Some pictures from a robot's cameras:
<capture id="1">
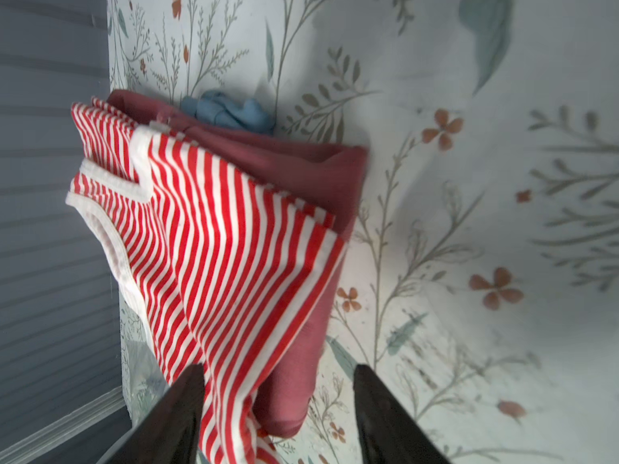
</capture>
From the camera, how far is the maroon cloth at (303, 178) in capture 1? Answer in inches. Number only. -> 4.5
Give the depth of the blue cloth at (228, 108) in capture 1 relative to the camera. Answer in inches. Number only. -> 5.7
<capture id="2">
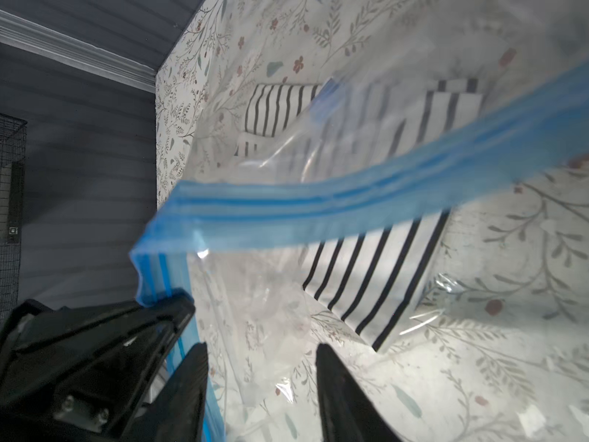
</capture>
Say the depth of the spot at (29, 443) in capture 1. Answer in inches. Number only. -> 26.3
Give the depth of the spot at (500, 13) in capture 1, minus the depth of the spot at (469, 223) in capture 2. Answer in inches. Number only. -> -4.1
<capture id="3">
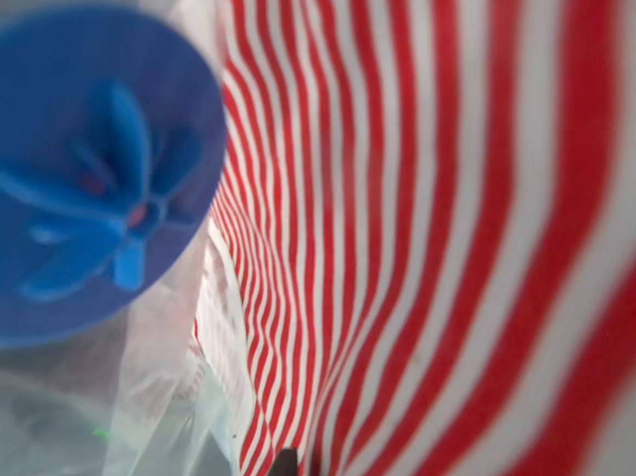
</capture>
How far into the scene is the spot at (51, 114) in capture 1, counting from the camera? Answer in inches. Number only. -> 12.9
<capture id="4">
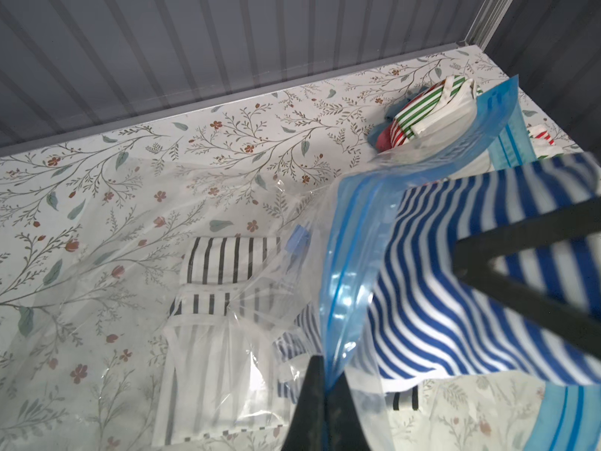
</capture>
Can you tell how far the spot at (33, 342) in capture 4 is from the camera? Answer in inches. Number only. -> 12.2
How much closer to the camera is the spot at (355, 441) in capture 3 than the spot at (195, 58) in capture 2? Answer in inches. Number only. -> 15.7
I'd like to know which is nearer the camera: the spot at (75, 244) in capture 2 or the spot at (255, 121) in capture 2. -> spot at (255, 121) in capture 2
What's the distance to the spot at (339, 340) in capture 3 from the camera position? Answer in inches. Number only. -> 3.7
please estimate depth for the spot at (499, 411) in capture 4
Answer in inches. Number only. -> 10.5
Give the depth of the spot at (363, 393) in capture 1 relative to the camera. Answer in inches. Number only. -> 3.4
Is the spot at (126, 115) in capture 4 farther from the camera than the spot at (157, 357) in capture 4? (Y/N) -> Y
